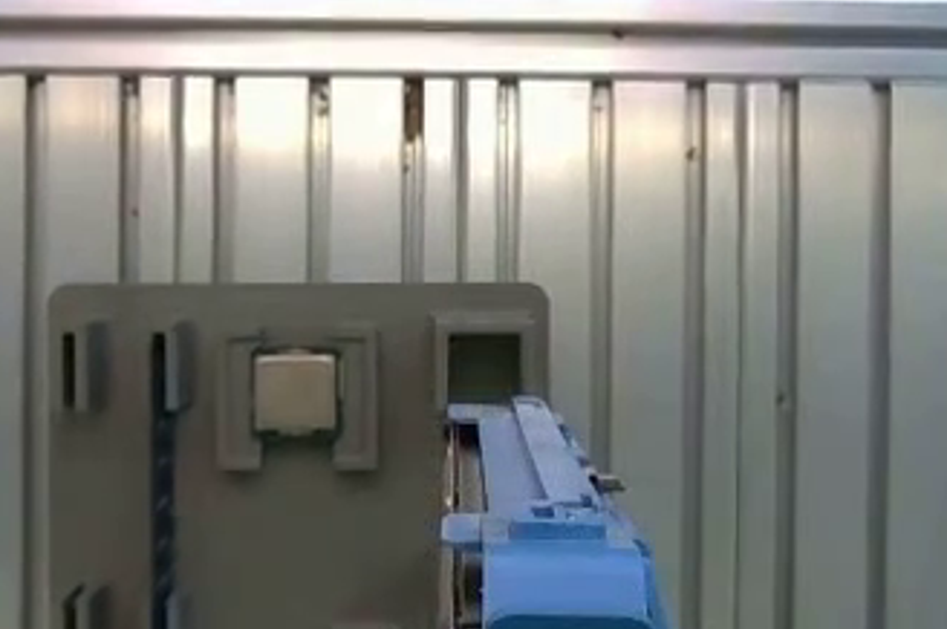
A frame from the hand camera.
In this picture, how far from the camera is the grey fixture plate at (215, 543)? 0.474 m
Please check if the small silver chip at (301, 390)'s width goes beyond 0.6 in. yep
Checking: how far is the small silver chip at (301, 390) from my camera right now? 0.463 m
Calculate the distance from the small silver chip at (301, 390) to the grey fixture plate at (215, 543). 0.076 m
